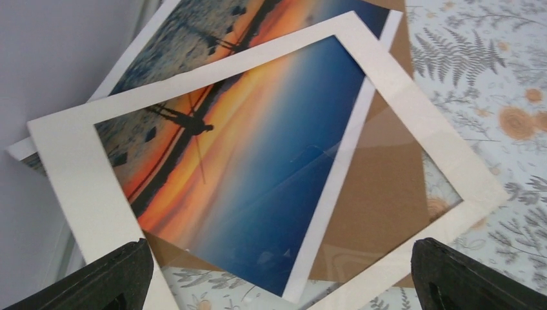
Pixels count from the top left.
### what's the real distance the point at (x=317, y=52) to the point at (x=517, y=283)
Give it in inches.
~13 inches

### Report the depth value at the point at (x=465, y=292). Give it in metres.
Depth: 0.07 metres.

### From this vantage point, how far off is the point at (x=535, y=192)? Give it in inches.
The depth is 12 inches.

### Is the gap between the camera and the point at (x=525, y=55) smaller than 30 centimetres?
Nope.

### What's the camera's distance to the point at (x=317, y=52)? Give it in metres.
Roughly 0.36 metres.

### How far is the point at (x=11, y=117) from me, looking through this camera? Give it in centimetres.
It's 24 centimetres away.

